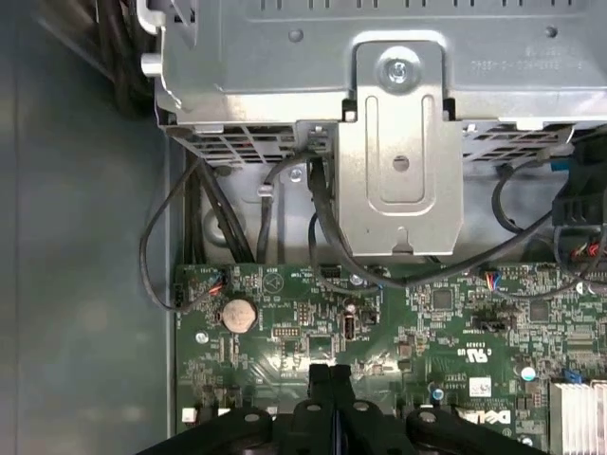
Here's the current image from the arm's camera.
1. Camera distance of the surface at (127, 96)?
158 millimeters.
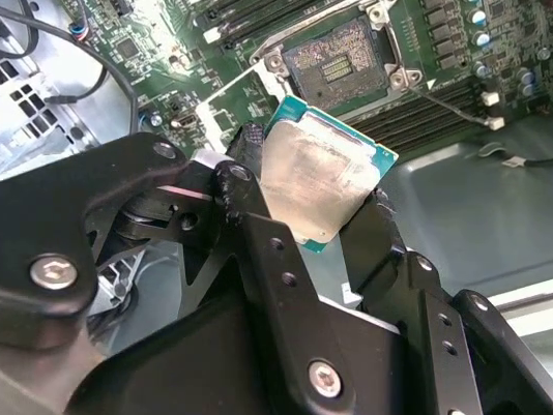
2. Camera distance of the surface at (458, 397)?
73 millimeters.
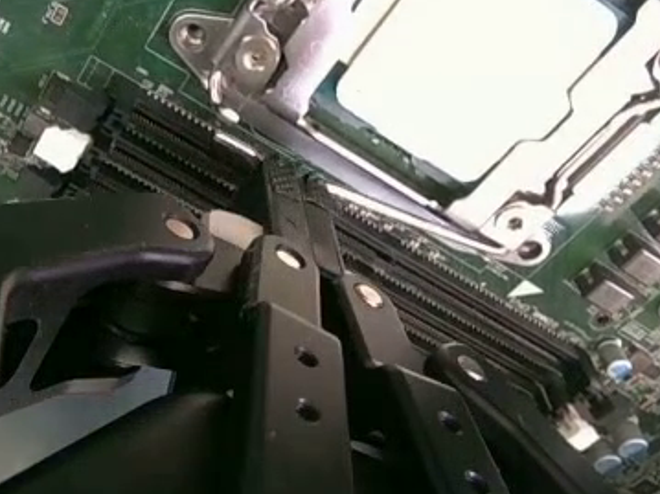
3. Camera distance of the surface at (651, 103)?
157 millimeters.
